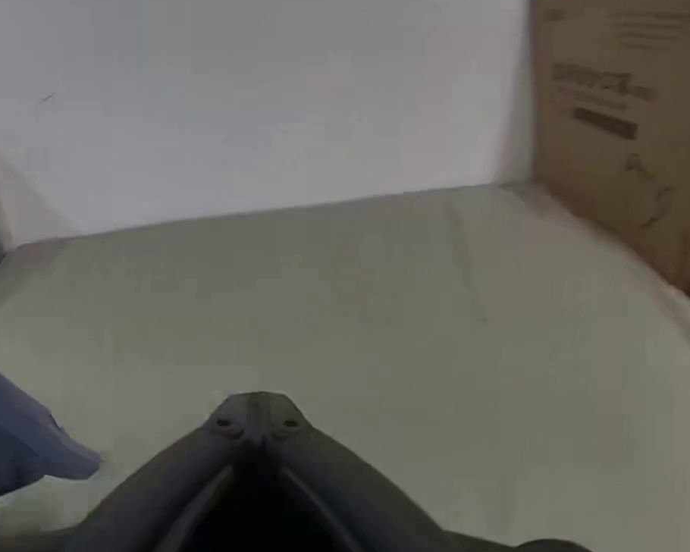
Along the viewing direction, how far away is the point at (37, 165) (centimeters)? About 91.9 centimeters
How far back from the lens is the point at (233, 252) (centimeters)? About 84.9 centimeters
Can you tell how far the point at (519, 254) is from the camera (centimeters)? About 74.2 centimeters
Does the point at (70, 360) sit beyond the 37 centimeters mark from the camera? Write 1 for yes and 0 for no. 1
